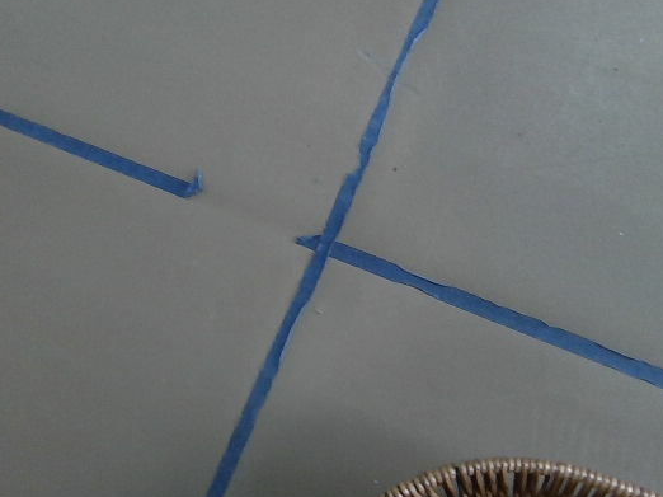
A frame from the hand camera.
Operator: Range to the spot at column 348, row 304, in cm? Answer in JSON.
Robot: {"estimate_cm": 33.8}
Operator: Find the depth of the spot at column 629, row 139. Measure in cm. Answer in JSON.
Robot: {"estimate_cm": 32.6}
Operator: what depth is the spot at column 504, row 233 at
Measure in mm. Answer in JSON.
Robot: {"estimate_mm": 329}
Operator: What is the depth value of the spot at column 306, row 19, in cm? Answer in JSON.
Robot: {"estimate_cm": 37.4}
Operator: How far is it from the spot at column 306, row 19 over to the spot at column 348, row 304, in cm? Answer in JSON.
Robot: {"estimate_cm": 18.1}
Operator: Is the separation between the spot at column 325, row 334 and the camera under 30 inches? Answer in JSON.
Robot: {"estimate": true}
